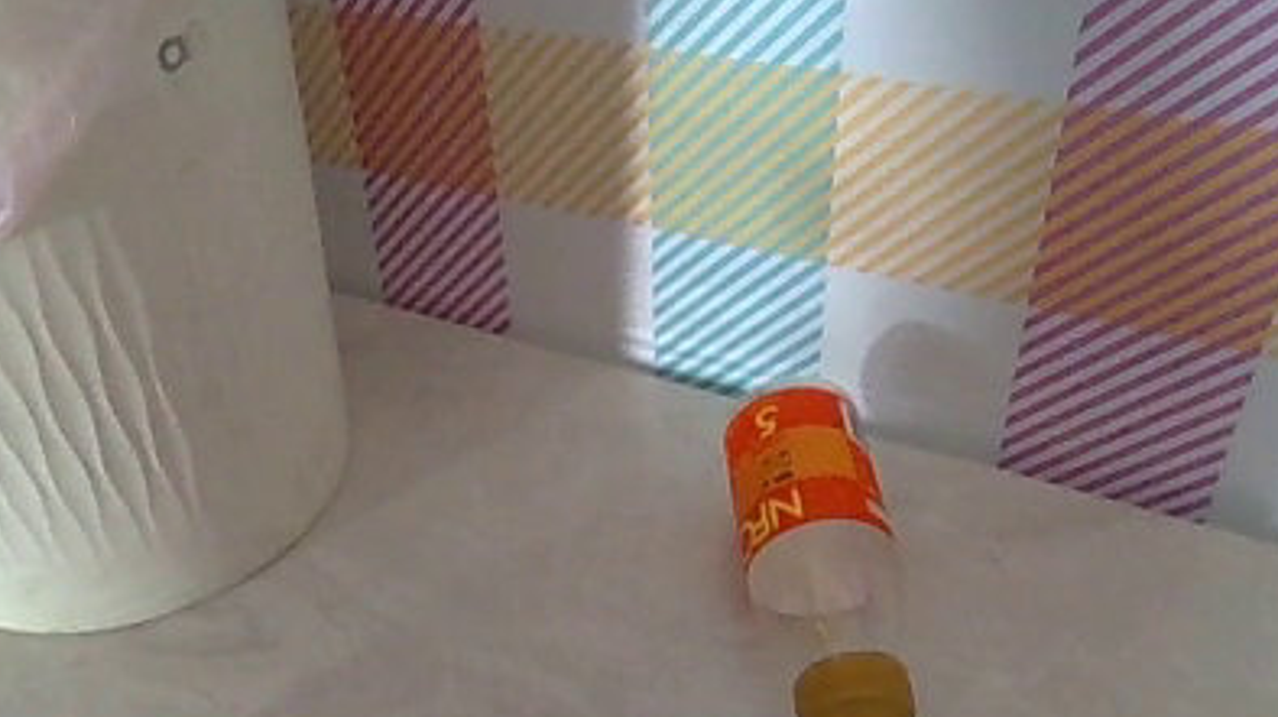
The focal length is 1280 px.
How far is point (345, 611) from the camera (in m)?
0.547
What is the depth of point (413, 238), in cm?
69.4
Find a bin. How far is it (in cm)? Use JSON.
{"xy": [11, 60], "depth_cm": 37.6}
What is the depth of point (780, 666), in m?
0.497
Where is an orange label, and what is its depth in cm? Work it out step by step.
Location: (796, 452)
Edge pixels: (730, 482), (867, 454)
Size in pixels = √((867 − 730)² + (482 − 454)²) = 140 px
Physical size ≈ 5.4 cm
Distance from the camera = focal length × physical size ÷ size in pixels = 1280 × 5.4 ÷ 140 = 49.4 cm
